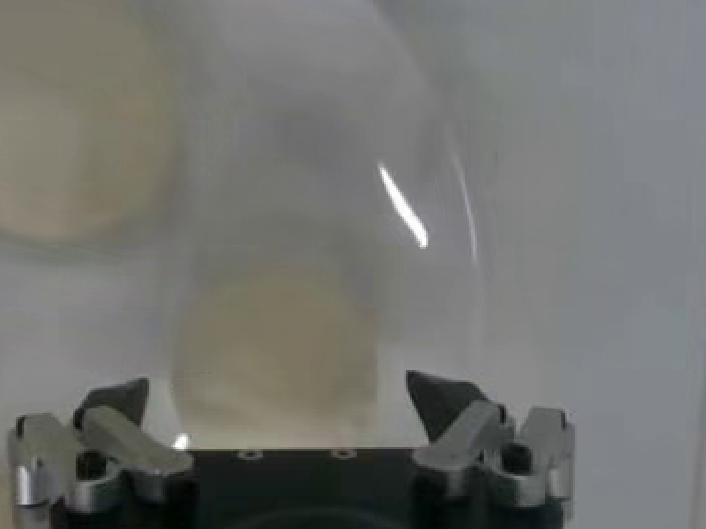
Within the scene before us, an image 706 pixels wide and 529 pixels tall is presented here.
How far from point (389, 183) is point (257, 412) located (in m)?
0.105

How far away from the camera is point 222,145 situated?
23.3 cm

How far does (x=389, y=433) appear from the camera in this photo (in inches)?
11.19

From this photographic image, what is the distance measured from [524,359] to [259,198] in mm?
150

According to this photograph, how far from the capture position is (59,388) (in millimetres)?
215

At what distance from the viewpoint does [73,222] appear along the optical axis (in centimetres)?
21.2

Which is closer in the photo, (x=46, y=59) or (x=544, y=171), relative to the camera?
(x=46, y=59)

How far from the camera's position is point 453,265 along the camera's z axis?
27.4cm

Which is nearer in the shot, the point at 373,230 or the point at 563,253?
the point at 373,230

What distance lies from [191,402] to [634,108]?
0.822ft

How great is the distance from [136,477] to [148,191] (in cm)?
11.0

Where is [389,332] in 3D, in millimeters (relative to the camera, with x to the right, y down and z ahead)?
(14, 27, 269)

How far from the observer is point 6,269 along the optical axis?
0.667ft

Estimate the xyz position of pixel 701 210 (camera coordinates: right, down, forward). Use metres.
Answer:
(0.176, -0.028, 0.360)

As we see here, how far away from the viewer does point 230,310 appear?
239 mm

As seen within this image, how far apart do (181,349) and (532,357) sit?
16.6cm

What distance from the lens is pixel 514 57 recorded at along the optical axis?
0.297 meters

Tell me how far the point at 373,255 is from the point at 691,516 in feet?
0.820

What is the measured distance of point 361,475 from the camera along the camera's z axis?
0.528 ft

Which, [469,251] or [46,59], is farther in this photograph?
[469,251]

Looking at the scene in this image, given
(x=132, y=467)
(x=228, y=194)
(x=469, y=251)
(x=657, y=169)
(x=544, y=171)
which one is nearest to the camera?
(x=132, y=467)

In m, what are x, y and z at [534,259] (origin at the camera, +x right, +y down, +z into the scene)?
(0.081, -0.003, 0.311)

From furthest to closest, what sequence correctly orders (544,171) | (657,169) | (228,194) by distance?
(657,169), (544,171), (228,194)
